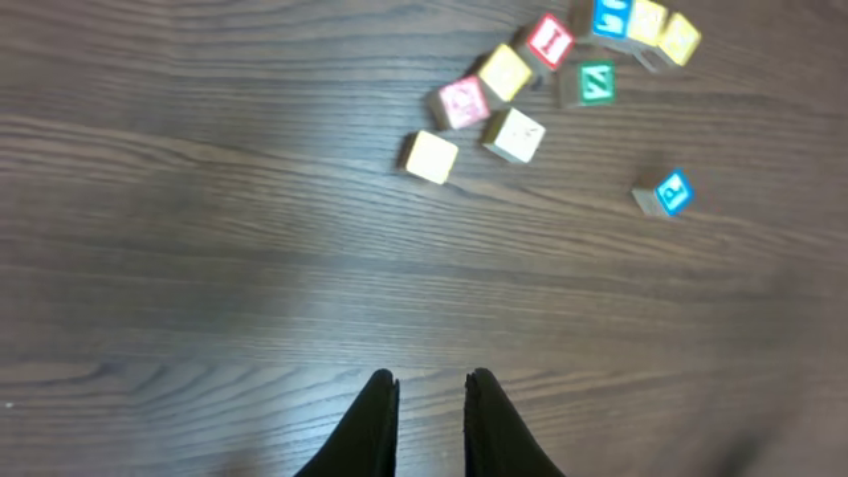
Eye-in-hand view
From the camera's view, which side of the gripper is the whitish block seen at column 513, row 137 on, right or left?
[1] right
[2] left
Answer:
[1]
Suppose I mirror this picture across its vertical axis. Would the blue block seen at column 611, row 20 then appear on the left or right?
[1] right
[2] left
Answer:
[2]
